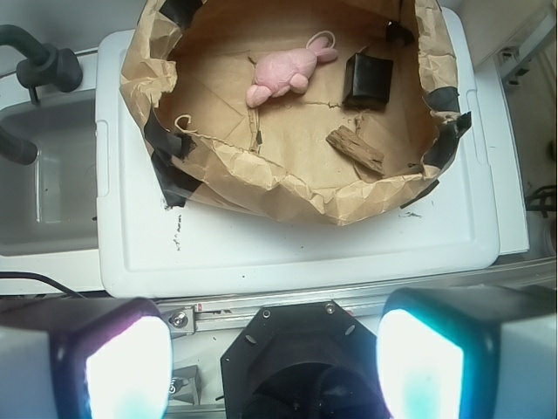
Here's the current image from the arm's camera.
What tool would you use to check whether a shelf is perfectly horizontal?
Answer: A spirit level
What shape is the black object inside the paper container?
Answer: It is a boxy block, roughly like a cube.
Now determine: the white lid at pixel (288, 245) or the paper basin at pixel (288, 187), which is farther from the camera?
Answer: The white lid.
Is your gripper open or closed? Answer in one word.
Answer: Open
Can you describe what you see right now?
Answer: I see an open brown paper bag holding a pink stuffed toy, a small black block and a piece of wood, resting on a white plastic surface beside a grey sink, with my gripper at the bottom of the view.
